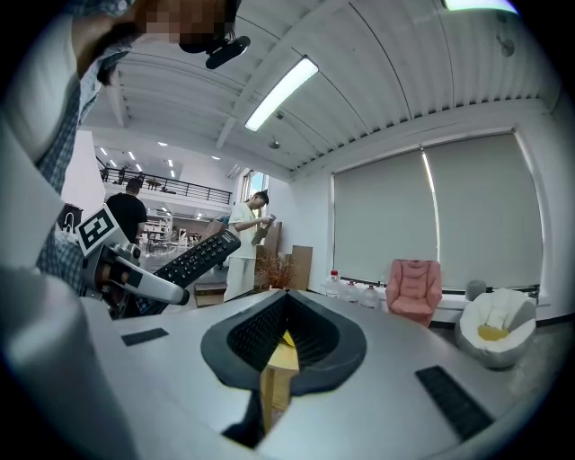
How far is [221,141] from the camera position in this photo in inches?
80.73

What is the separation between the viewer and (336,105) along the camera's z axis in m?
1.461

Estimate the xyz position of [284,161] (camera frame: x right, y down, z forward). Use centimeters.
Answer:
(-8.7, -155.4, 307.5)

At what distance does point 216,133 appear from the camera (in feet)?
6.752

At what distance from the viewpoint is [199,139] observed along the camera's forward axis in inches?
80.76

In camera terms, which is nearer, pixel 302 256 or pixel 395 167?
pixel 395 167

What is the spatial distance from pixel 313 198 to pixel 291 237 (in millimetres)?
1067

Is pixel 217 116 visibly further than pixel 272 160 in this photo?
No

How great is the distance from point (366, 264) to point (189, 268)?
96.56 inches

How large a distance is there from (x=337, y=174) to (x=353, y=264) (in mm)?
1871

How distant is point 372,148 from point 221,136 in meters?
2.571

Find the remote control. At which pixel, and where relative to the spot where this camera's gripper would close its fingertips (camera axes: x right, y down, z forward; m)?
(194,260), offset (-0.131, -0.003, 0.068)

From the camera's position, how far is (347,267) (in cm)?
231.1

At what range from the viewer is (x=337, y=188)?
272.0 cm

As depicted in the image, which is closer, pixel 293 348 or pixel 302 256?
pixel 293 348

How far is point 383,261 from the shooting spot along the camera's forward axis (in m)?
1.847

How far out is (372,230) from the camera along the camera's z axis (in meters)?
2.060

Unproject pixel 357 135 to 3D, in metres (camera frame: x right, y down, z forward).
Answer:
(1.213, -1.599, 1.981)
